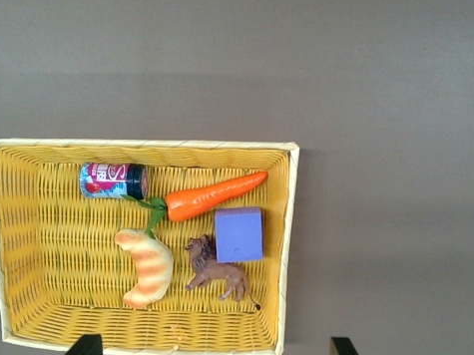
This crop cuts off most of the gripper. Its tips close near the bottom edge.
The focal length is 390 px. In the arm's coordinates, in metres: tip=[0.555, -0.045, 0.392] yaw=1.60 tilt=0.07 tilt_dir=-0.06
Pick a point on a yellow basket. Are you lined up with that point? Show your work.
Yellow basket: pixel (139, 146)
Going straight down, the gripper lands at: (237, 198)
Offset right in the picture: about -0.118 m
Offset up in the picture: about 0.073 m
Picture right, in the arm's axes = (cos(yaw), sin(yaw)) = (cos(1.60), sin(1.60)) = (-0.029, 1.000)
Picture up, in the arm's axes = (-sin(yaw), cos(yaw)) = (-1.000, -0.029)
Move = offset right * picture right + offset up * picture up = -0.118 * (-0.029, 1.000) + 0.073 * (-1.000, -0.029) = (-0.070, -0.120) m
Target = tip + move = (0.555, -0.045) + (-0.070, -0.120) = (0.485, -0.165) m
Distance to move = sqrt((-0.070)^2 + (-0.120)^2) = 0.139 m
Lined up (within 0.02 m)? 0.139 >= 0.02, so no
